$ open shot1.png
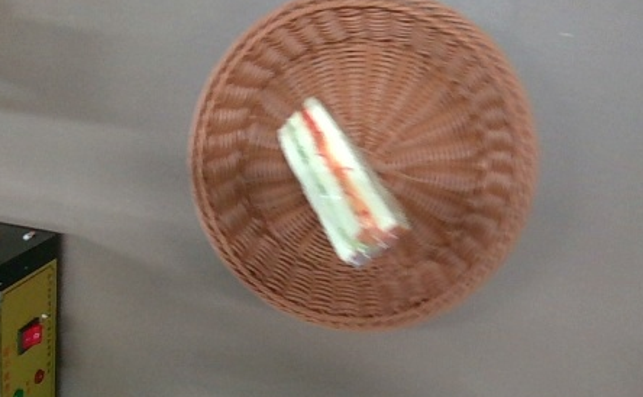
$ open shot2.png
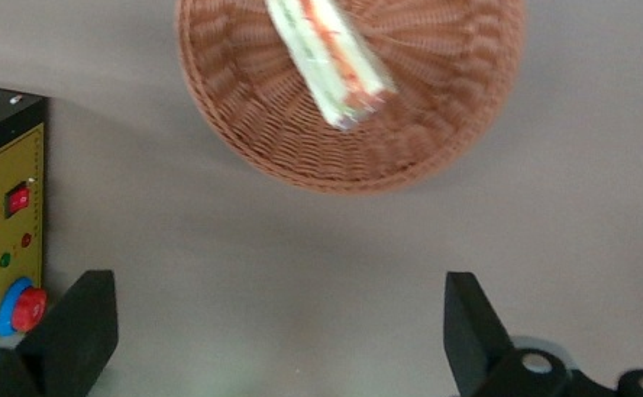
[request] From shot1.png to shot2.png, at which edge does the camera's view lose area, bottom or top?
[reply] top
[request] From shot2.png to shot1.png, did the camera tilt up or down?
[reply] up
